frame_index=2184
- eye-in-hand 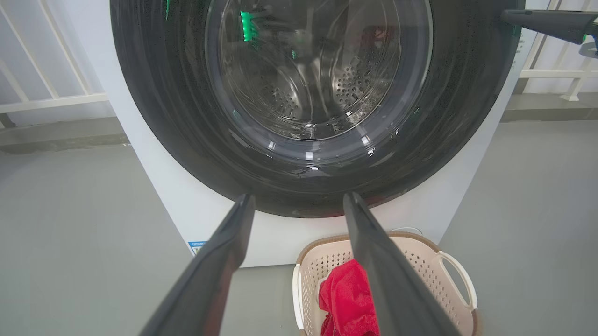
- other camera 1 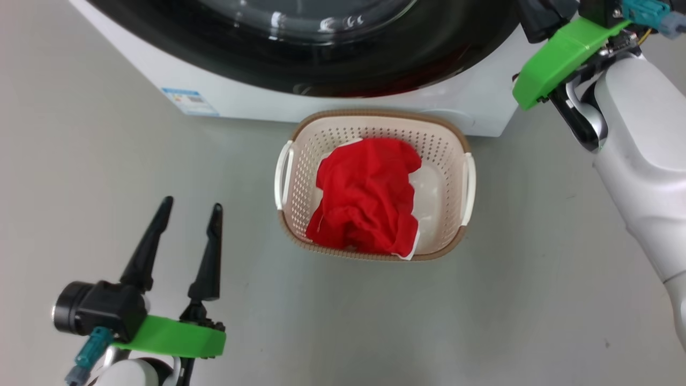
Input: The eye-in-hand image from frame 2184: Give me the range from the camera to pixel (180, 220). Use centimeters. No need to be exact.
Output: Roughly 48 cm
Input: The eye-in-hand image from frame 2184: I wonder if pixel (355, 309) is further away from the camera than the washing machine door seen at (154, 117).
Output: Yes
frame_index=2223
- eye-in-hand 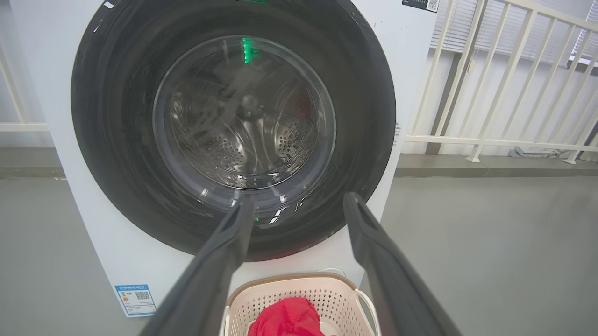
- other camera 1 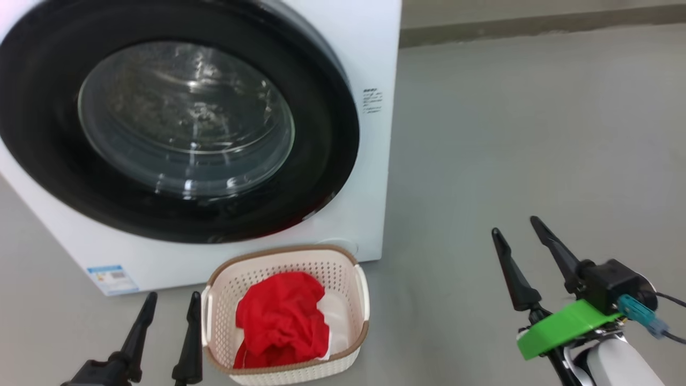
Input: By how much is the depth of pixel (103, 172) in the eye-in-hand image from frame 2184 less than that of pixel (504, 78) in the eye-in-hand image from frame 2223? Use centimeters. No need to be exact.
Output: 40 cm
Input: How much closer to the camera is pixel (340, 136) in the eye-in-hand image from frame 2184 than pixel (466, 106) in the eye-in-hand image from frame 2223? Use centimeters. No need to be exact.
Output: 120 cm
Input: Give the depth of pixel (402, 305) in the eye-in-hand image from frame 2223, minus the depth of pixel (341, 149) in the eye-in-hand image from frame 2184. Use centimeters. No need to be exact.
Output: -35 cm
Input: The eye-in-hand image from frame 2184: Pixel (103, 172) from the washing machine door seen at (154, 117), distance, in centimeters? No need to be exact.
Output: Roughly 106 cm
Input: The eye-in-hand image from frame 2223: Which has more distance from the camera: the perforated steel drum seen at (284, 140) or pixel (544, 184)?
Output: Pixel (544, 184)
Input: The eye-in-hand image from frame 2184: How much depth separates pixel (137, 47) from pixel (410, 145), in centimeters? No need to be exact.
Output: Roughly 11 cm
